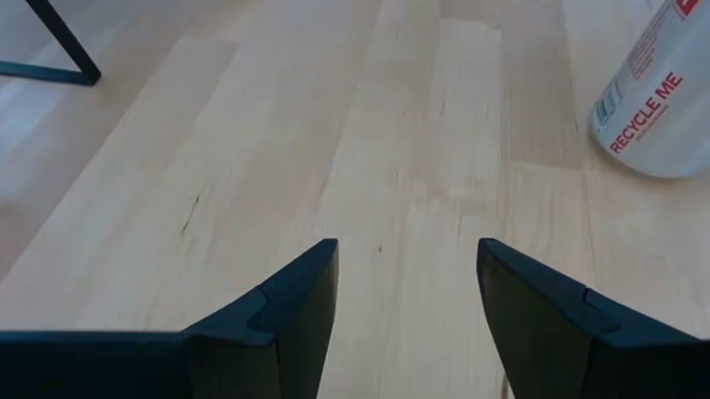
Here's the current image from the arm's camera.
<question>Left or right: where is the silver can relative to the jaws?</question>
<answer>Right</answer>
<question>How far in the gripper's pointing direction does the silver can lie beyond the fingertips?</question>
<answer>74 mm</answer>
